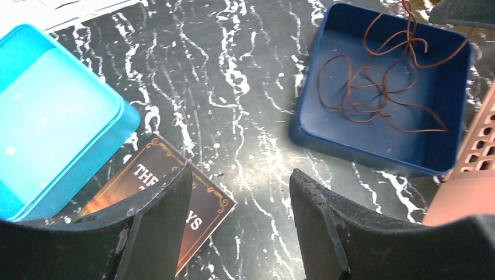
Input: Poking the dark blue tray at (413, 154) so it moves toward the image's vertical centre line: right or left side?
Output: right
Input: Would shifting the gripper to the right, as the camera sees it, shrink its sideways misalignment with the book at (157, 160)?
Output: no
